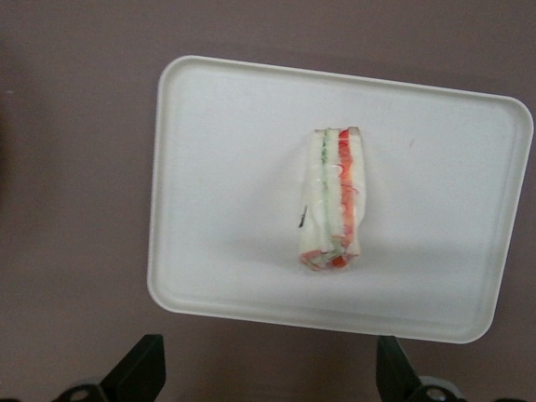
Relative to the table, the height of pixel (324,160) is 51 millimeters.
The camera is 380 millimeters above the table.
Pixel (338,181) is 67 millimeters above the table.
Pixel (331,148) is 40 millimeters above the table.
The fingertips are 227 millimeters off the table.
